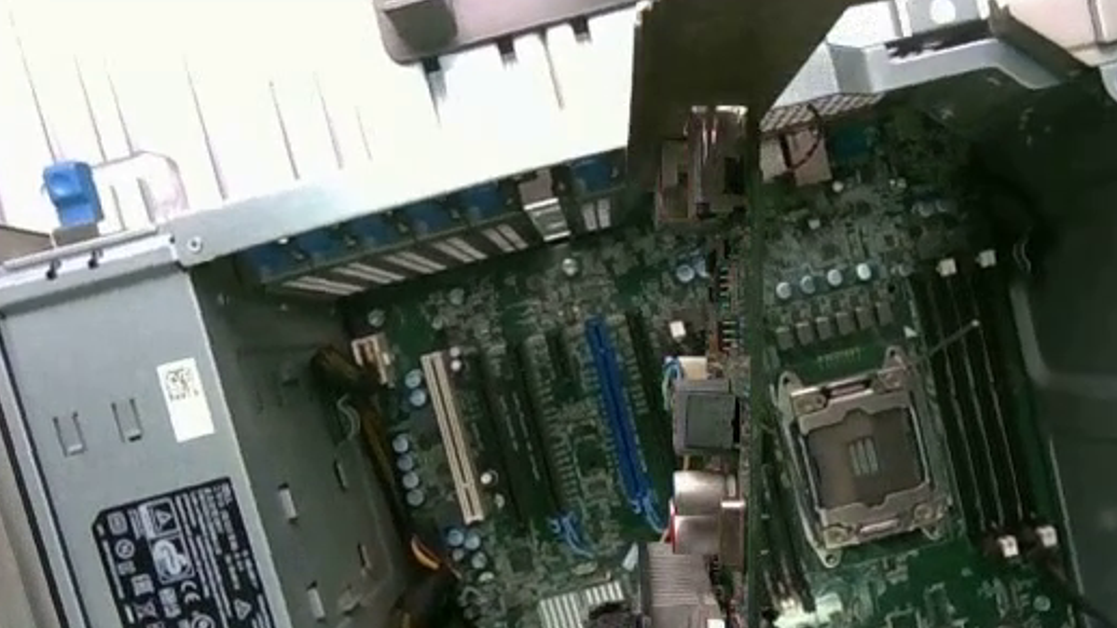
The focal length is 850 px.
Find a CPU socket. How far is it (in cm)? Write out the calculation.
Pixel: (859, 452)
Edge pixels: (844, 378), (879, 536)
Span in the image = √((879 - 844)² + (536 - 378)²) = 162 px
Actual span ≈ 8.3 cm
Distance = focal length × actual span / span in the image = 850 × 8.3 / 162 = 43.5 cm
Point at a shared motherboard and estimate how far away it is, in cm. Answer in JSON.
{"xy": [538, 370], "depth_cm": 42.8}
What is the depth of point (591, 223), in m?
0.40
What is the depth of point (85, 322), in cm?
27.9
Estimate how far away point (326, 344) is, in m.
0.39
